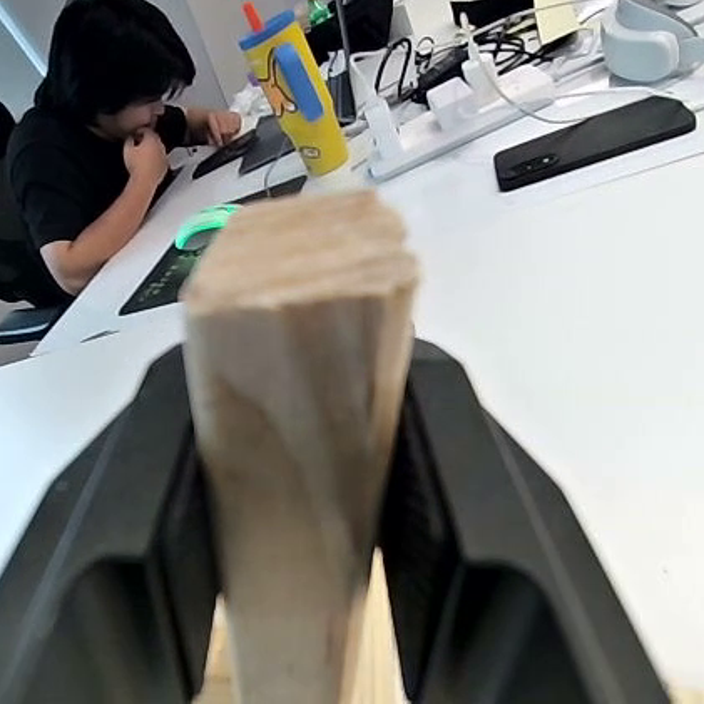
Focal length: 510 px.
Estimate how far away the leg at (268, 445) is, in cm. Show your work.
True span ≈ 2.4 cm
Opposite edges: (198, 445), (392, 445)
Span in the image = 392 - 198 = 194 px
Distance from the camera = focal length * true span / span in the image = 510 * 2.4 / 194 = 6.3 cm
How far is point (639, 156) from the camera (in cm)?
43.3
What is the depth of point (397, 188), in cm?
61.2
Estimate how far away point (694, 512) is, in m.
0.224
